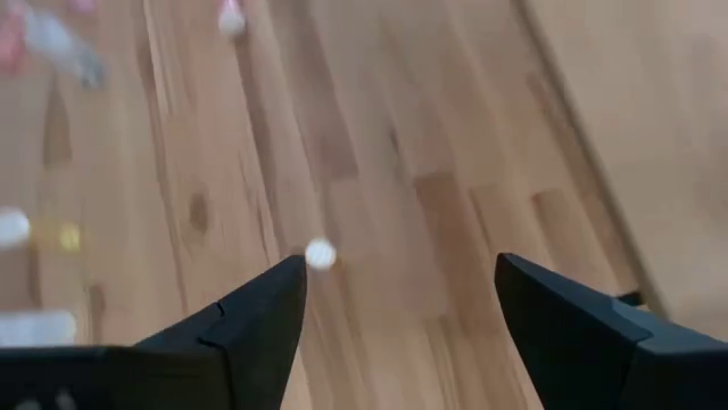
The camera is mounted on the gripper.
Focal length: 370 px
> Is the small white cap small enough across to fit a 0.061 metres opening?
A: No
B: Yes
B
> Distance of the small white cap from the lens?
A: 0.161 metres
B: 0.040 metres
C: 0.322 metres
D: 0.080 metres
C
